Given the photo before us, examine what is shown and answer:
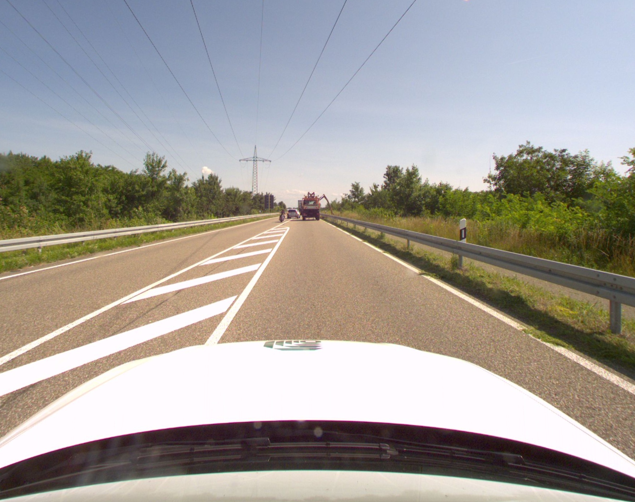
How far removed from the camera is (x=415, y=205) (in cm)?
4059

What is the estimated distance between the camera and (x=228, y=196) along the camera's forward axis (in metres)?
65.0

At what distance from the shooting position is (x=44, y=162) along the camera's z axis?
64780 millimetres

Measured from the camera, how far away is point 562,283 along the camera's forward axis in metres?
5.15

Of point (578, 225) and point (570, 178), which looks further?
point (570, 178)

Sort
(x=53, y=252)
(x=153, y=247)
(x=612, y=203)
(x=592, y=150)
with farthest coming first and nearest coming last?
1. (x=592, y=150)
2. (x=153, y=247)
3. (x=612, y=203)
4. (x=53, y=252)

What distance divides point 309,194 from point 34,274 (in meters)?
40.6

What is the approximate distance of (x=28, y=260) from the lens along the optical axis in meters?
9.02

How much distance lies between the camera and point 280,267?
9.34m

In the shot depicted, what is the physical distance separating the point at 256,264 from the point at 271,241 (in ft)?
23.8

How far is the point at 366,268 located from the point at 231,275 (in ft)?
10.9

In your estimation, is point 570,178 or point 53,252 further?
point 570,178

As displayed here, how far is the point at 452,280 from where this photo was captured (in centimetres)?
750

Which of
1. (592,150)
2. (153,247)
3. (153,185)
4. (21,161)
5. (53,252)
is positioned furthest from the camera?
(21,161)

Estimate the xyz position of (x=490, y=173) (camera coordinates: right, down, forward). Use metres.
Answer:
(13.59, -6.18, 28.81)

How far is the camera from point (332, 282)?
7.42 m

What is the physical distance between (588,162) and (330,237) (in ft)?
57.1

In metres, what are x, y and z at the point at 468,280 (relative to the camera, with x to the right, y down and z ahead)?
(2.88, 0.53, 7.25)

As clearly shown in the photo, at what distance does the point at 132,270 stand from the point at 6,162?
71.9 metres

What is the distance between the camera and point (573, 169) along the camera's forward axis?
2328 centimetres

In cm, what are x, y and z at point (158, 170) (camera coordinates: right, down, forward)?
(-1329, -651, 2744)

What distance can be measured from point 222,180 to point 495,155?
39.6m

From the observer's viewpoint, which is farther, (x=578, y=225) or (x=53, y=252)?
(x=578, y=225)
